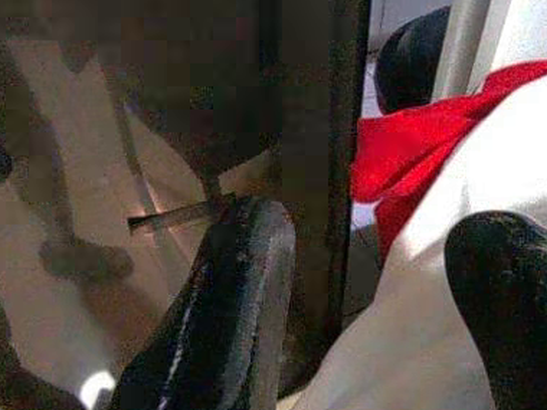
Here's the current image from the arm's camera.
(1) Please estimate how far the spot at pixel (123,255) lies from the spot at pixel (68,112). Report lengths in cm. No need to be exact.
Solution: 15 centimetres
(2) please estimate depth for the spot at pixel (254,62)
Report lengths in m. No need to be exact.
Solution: 0.42 metres
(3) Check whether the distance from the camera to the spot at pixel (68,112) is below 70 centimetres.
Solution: Yep
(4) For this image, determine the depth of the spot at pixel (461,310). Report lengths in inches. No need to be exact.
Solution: 4 inches
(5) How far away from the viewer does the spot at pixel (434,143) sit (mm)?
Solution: 216 millimetres
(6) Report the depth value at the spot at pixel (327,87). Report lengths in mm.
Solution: 467 millimetres
